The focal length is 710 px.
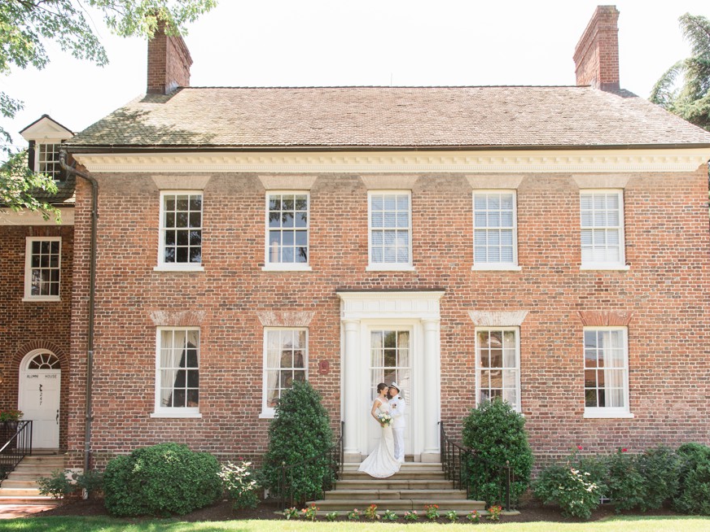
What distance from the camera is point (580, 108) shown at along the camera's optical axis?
17090 mm

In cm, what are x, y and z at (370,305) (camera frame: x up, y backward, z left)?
(-82, -1469, -31)

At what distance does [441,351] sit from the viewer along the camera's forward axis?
48.0ft

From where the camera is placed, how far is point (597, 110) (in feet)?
55.6

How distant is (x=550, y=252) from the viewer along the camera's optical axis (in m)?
14.9

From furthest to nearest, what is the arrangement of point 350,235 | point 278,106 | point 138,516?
point 278,106, point 350,235, point 138,516

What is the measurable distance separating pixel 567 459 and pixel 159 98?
1308cm

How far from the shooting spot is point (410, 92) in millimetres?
18792

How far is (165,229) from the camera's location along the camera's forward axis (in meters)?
15.1

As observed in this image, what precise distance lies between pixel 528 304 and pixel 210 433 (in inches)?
280

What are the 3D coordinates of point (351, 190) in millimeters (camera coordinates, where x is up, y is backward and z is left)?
(1605, -15102, 78)

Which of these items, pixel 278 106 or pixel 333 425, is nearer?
pixel 333 425

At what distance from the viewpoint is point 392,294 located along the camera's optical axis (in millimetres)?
14669

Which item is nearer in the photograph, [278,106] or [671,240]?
[671,240]

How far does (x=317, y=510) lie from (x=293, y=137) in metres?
7.71

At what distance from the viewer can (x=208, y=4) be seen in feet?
56.1

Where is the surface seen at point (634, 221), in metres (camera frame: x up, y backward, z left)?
(0.93, -14.88, -5.88)

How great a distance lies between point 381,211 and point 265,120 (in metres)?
3.78

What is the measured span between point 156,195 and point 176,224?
2.44 ft

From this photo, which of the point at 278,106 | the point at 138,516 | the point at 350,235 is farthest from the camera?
the point at 278,106

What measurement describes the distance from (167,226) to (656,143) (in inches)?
411

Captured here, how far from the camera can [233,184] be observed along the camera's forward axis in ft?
49.8
